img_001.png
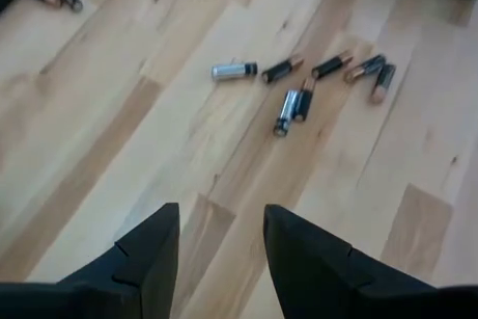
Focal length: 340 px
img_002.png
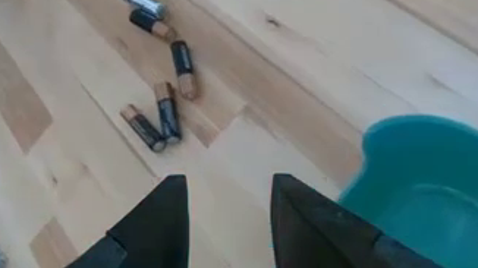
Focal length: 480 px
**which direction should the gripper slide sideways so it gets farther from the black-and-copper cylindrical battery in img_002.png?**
Right

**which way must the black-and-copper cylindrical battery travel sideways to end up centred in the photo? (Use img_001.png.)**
Left

